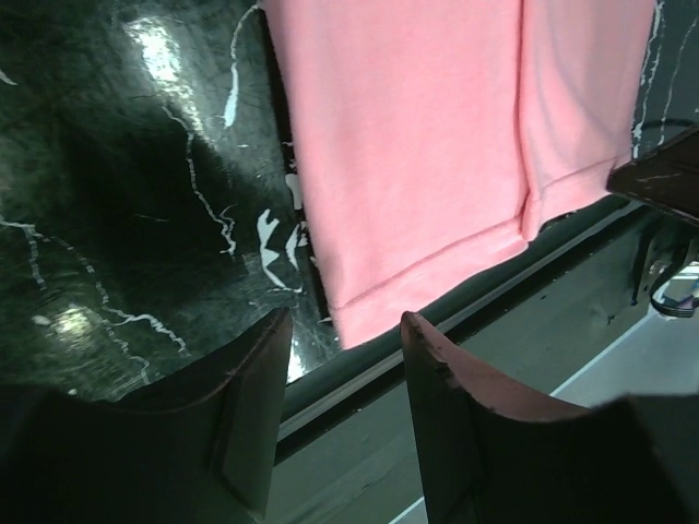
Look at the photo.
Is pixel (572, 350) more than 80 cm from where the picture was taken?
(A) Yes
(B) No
B
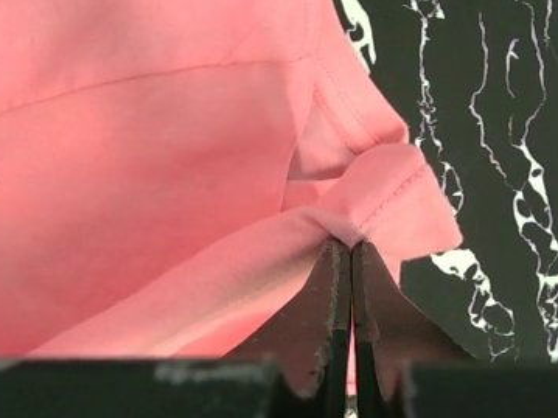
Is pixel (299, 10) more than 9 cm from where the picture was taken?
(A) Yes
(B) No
A
